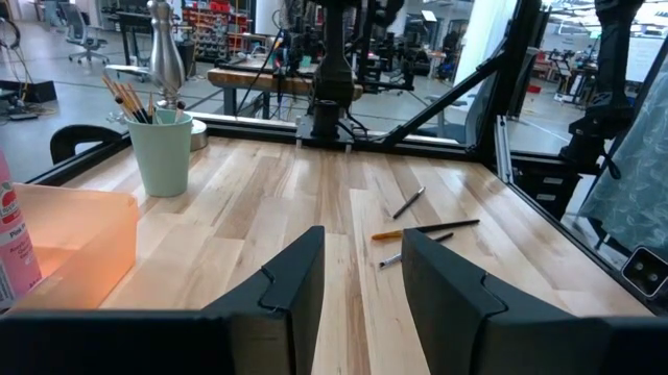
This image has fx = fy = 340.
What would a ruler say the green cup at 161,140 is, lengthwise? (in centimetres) 12.4
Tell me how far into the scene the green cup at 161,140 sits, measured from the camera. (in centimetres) 43.4
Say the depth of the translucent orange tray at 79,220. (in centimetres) 34.3
